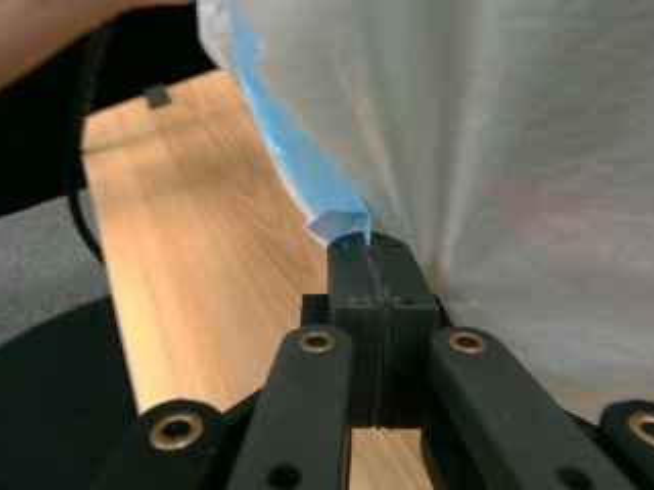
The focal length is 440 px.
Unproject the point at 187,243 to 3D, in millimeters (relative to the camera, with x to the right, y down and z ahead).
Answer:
(-85, -1, 268)

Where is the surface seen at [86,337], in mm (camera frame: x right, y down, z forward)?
(-156, 60, 285)

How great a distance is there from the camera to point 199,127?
0.370 m

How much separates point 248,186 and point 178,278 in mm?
84

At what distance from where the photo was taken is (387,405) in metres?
0.083

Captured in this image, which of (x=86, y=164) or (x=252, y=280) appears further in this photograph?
(x=86, y=164)

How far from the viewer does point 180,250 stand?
265 millimetres

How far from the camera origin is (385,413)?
0.275 ft

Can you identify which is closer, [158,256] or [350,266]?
[350,266]

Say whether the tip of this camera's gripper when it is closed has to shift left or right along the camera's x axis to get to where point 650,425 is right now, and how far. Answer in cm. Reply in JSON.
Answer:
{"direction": "right", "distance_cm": 3.3}

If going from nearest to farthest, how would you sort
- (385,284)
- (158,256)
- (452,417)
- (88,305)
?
(452,417), (385,284), (158,256), (88,305)

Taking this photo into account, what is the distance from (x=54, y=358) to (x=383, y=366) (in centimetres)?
27.3

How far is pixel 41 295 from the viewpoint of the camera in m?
1.205

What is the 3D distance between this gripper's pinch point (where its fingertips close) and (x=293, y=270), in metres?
0.129

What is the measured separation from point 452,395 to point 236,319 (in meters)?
0.170

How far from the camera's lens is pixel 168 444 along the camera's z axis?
0.054 m

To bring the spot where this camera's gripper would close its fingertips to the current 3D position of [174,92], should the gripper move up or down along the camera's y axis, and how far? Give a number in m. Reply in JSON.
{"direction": "up", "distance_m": 0.157}

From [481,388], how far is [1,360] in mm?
329

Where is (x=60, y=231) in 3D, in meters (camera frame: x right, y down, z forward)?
(-0.842, -0.042, 1.390)

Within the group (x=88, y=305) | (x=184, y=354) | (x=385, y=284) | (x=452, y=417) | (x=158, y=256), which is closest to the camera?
(x=452, y=417)

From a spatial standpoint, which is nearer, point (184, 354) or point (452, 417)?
point (452, 417)

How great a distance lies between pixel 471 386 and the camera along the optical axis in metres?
0.061

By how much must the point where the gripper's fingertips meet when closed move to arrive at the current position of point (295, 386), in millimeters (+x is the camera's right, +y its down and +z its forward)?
(-13, 11, -51)

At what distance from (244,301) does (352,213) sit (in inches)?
4.37

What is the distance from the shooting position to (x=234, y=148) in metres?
0.339

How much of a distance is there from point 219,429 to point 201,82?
43.6cm

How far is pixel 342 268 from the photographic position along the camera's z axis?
9.6 centimetres
